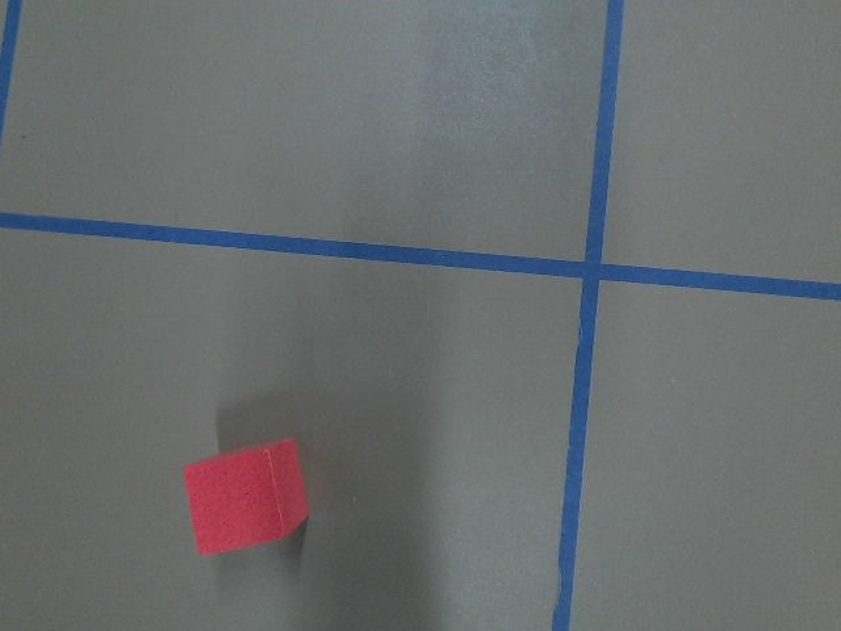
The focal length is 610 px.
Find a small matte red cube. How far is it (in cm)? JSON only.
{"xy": [246, 493], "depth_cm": 33.2}
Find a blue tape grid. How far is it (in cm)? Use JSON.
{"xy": [591, 270], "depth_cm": 37.8}
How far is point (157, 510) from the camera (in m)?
0.389
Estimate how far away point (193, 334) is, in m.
0.393
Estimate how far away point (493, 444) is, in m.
0.378
